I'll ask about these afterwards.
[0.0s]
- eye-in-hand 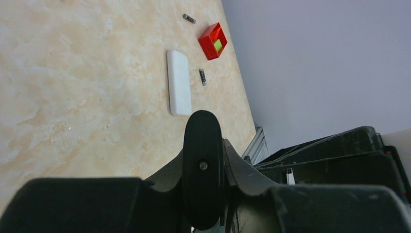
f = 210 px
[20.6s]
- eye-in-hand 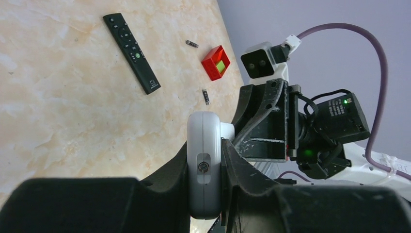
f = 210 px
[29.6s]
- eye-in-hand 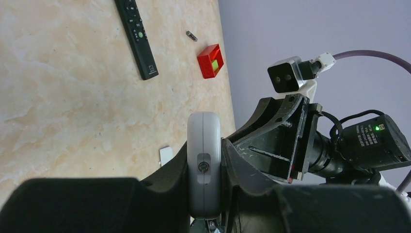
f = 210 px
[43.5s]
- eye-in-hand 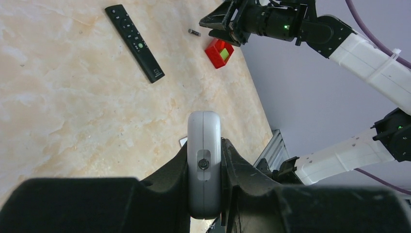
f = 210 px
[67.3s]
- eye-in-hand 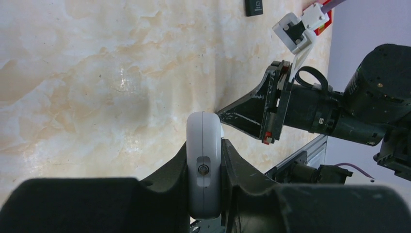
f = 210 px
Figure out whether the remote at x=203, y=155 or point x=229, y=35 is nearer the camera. the remote at x=203, y=155
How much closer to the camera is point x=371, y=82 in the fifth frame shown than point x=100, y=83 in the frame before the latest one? 0.160 m
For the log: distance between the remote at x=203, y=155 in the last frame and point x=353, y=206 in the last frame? approx. 0.074 m
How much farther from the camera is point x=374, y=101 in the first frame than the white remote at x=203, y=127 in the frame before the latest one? 0.560 m
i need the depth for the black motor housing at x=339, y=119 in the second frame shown approx. 0.274 m
